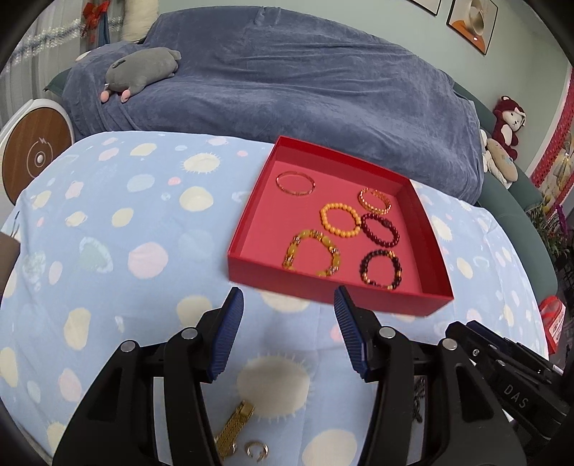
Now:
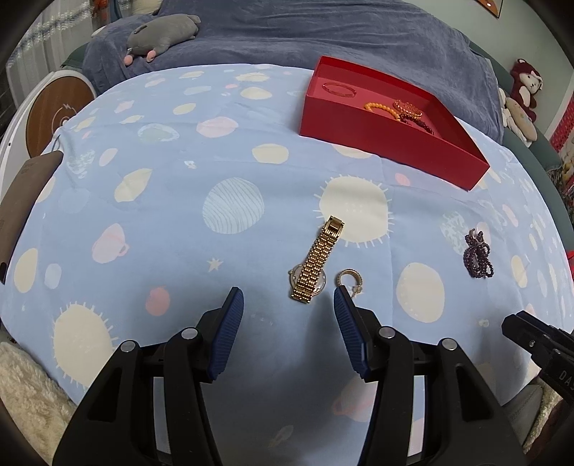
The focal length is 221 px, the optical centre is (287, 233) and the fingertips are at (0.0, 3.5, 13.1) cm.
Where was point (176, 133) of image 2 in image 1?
[111, 260]
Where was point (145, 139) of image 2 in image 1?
[84, 261]
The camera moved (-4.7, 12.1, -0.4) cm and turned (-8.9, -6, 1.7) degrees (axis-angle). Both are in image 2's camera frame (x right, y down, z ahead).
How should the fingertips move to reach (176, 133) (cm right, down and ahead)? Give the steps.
Match in image 1: (111, 260)
Lens distortion: too large to triangulate
Depth ≈ 21.2 cm
Right of the camera ≈ -12.7 cm
Down from the camera ≈ -11.5 cm
From the fingertips = (right, down, depth) - fingertips = (-12.7, -11.5, 21.2) - (0.0, 3.5, 13.1) = (-12.7, -15.0, 8.1) cm
Between the fingers? no
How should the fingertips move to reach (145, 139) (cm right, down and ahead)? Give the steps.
Match in image 1: (84, 261)
Lens distortion: too large to triangulate
Depth ≈ 20.4 cm
Right of the camera ≈ -16.8 cm
Down from the camera ≈ -11.1 cm
From the fingertips = (right, down, depth) - fingertips = (-16.8, -11.1, 20.4) - (0.0, 3.5, 13.1) = (-16.8, -14.6, 7.3) cm
Between the fingers? no
